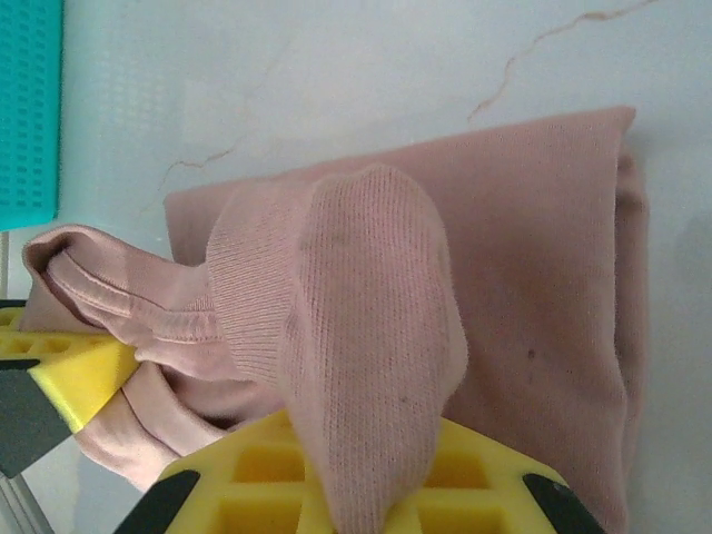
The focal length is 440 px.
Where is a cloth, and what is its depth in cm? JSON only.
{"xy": [404, 310], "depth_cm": 5.6}
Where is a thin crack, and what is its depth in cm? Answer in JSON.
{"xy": [594, 16], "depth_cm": 13.3}
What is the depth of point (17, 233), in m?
0.533
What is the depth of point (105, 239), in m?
0.173
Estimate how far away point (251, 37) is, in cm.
23.9
